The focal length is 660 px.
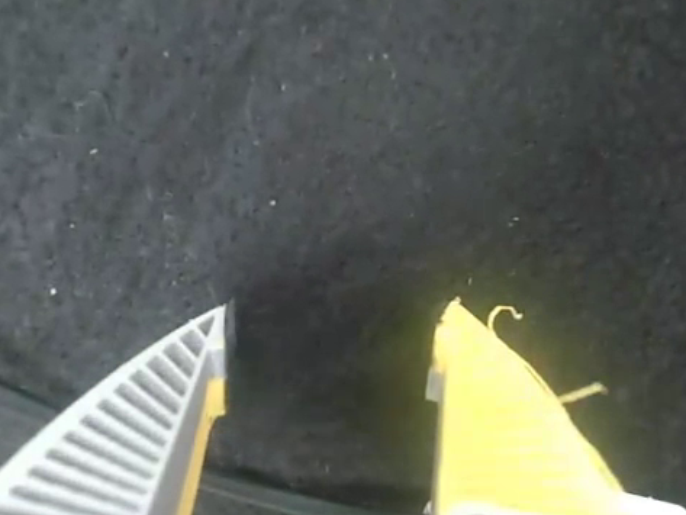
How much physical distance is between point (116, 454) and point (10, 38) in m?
0.073

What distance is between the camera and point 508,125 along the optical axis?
0.122 meters

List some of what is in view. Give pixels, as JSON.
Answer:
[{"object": "black cord", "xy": [282, 492]}]

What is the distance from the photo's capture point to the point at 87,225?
11.9cm

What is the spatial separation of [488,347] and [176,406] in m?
0.051

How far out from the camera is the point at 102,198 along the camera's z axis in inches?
4.65

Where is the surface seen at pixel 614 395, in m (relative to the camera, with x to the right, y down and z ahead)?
(0.055, 0.028, 0.140)

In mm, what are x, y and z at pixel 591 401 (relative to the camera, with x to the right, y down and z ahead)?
(50, 29, 139)

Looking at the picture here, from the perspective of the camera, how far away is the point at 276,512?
0.459ft

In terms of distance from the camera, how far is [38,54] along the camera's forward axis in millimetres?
110

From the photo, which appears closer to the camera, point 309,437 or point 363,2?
point 363,2

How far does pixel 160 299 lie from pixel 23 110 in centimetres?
4.2

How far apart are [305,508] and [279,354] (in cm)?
3.5

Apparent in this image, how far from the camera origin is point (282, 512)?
0.460 ft

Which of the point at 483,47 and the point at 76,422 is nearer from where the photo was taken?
the point at 76,422

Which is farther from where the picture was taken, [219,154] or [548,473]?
[219,154]

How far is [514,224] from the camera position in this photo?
12.8 centimetres

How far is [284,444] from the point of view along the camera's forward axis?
0.446 feet
